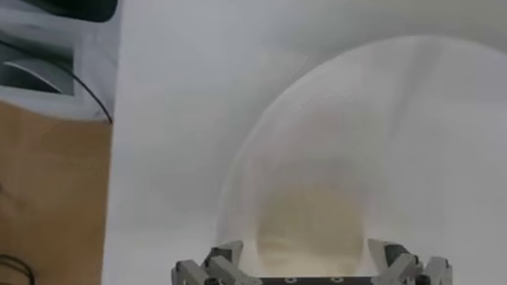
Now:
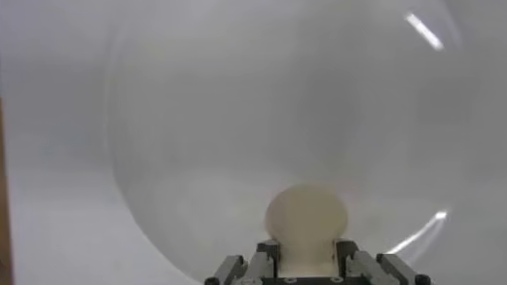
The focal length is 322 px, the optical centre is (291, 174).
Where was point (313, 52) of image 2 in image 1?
[436, 166]
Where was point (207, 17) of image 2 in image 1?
[332, 125]
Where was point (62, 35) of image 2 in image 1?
[178, 130]
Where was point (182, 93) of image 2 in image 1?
[293, 201]
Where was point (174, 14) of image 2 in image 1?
[300, 122]
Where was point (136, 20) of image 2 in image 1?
[261, 128]
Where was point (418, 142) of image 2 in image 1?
out of view
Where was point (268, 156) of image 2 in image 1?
[373, 271]
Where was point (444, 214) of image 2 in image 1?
out of view
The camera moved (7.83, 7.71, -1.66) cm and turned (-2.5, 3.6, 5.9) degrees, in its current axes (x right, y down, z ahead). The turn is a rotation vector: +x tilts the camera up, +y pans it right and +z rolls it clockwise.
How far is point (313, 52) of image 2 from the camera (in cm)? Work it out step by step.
Match in image 1: (436, 166)
Lens distortion: small
Without the rotation = (436, 166) rotated by (2.5, -3.6, -5.9) degrees = (410, 139)
Parallax in x = 410 - 313 = 97 px
Pixels from centre = 410 - 291 = 119 px
Depth = (focal length * move right - pixels from centre * move ahead) / parallax = (322 * 7.83 - 119 * (-1.66)) / 97 = (2521.26 - (-197.54)) / 97 = 2718.8 / 97 = 28.0 cm
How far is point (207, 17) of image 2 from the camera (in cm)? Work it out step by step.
Match in image 1: (332, 125)
Lens distortion: small
Without the rotation = (332, 125) rotated by (2.5, -3.6, -5.9) degrees = (306, 108)
Parallax in x = 306 - 207 = 99 px
Pixels from centre = 306 - 291 = 15 px
Depth = (focal length * move right - pixels from centre * move ahead) / parallax = (322 * 7.83 - 15 * (-1.66)) / 99 = (2521.26 - (-24.9)) / 99 = 2546.16 / 99 = 25.7 cm
